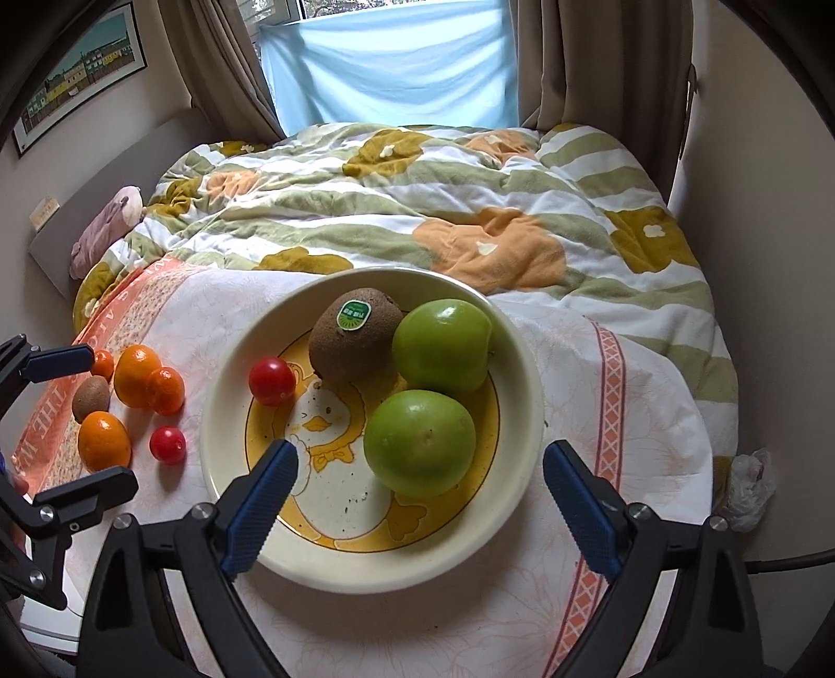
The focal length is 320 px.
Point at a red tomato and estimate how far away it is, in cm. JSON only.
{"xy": [270, 380], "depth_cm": 18.0}
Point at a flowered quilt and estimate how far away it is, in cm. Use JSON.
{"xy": [417, 197], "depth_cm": 62.6}
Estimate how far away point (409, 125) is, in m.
1.01
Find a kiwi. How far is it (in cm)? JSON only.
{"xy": [355, 339], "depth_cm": 17.6}
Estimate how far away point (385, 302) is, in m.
0.19
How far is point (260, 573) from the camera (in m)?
0.14
